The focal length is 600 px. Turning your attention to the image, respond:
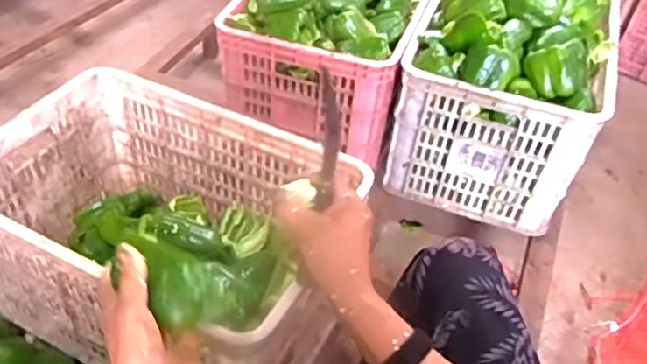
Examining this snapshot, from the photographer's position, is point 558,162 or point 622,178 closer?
point 558,162

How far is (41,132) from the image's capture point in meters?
0.905

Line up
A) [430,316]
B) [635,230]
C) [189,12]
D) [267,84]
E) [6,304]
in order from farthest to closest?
1. [189,12]
2. [635,230]
3. [267,84]
4. [6,304]
5. [430,316]

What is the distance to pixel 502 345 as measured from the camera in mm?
570

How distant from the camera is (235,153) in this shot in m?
0.944

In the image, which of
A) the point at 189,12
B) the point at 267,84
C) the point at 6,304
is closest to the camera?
the point at 6,304

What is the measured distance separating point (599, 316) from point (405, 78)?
56.7cm

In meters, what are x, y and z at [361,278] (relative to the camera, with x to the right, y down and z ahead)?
(0.031, 0.084, 0.514)

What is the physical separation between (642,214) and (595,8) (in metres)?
0.448

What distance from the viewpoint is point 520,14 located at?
3.394 feet

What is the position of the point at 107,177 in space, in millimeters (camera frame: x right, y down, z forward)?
(-401, -7, 1085)

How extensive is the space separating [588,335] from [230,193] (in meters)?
0.691

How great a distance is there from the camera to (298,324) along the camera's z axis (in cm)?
74.2

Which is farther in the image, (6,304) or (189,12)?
(189,12)

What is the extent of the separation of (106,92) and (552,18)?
0.740m

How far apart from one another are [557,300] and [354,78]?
574 millimetres

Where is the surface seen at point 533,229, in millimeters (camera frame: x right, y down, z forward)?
(380, 90, 1118)

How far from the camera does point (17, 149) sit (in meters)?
0.874

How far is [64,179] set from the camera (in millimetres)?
993

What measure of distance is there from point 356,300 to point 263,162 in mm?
458

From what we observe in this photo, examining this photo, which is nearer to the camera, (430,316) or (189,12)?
(430,316)

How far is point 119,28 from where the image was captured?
1.822 meters

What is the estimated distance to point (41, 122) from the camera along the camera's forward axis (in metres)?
0.900
